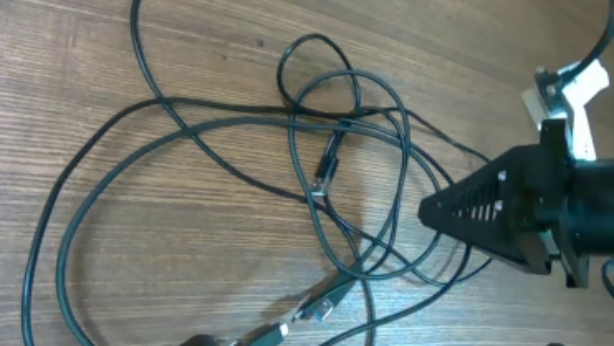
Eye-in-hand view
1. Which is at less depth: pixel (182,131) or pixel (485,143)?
pixel (182,131)
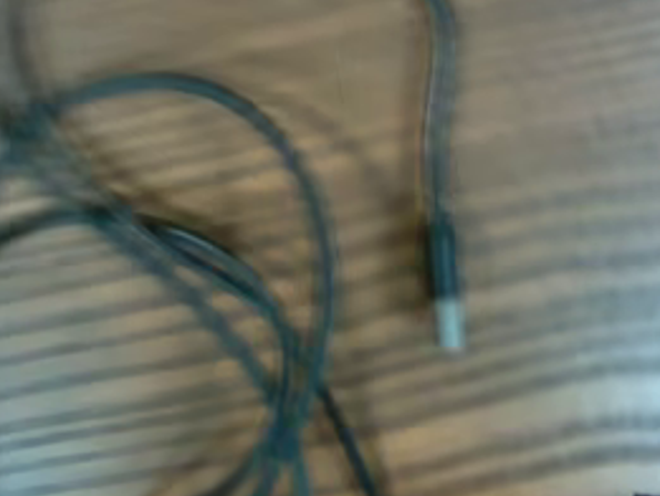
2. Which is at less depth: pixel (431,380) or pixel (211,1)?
pixel (211,1)
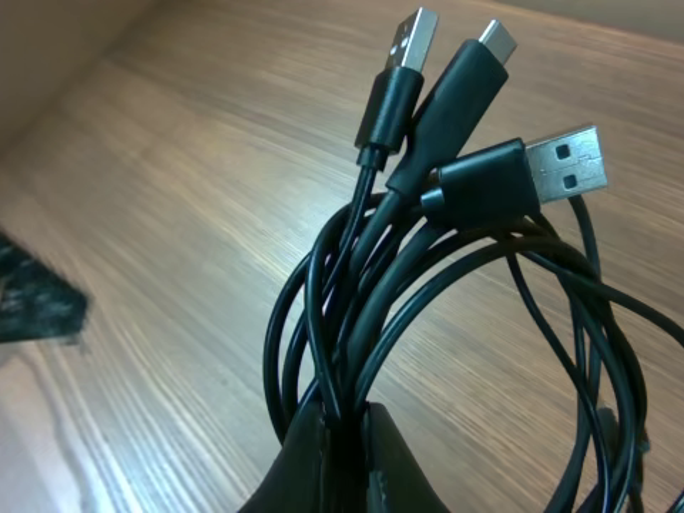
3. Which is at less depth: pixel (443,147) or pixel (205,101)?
pixel (443,147)
